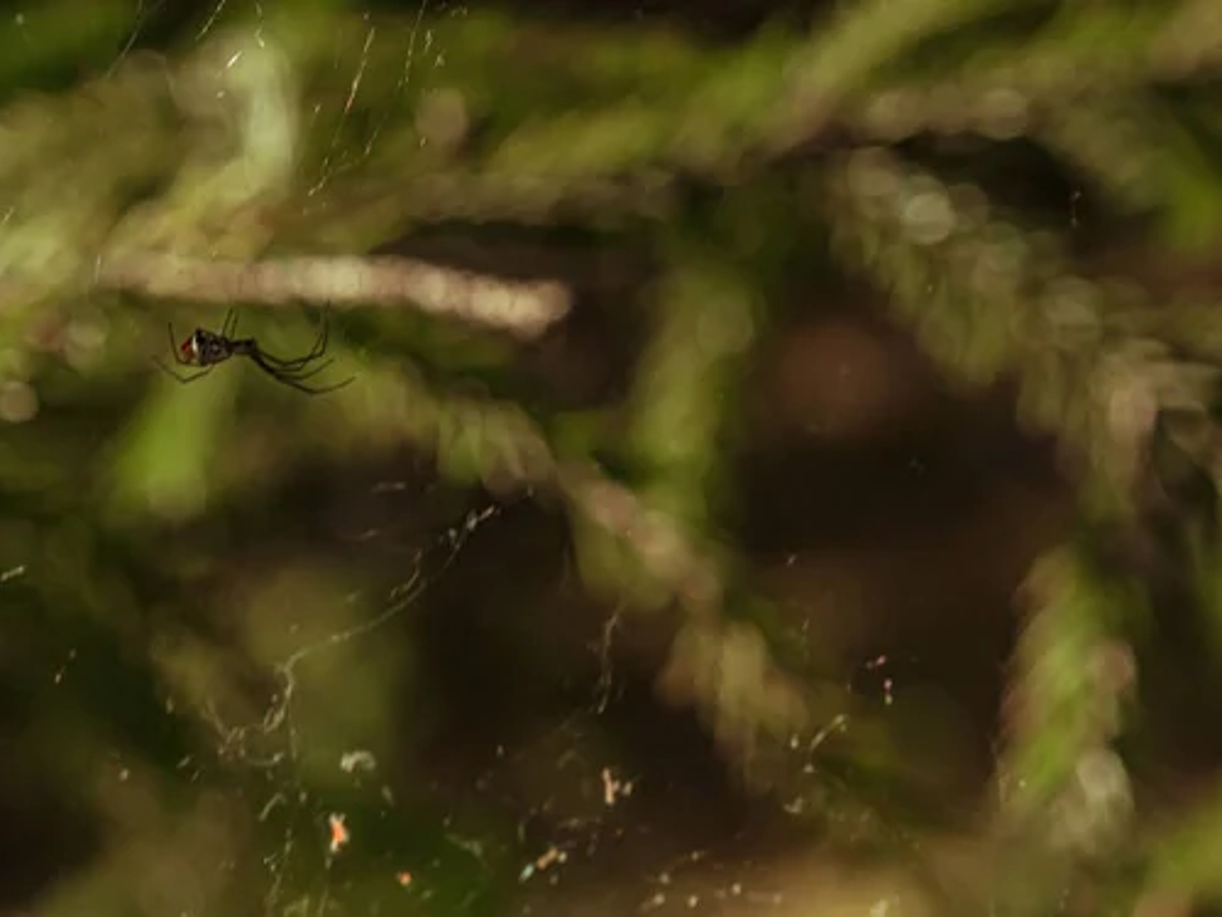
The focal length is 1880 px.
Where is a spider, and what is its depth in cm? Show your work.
Position in the image: (250, 348)
Endpoints: (155, 358), (350, 380)
Apparent span = √((350 − 155)² + (380 − 358)²) = 196 px
Physical span ≈ 1.2 cm
Distance from the camera = focal length × physical span / apparent span = 1880 × 1.2 / 196 = 11.5 cm
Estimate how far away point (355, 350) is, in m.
0.117
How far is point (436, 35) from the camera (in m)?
0.113
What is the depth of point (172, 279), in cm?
10.8
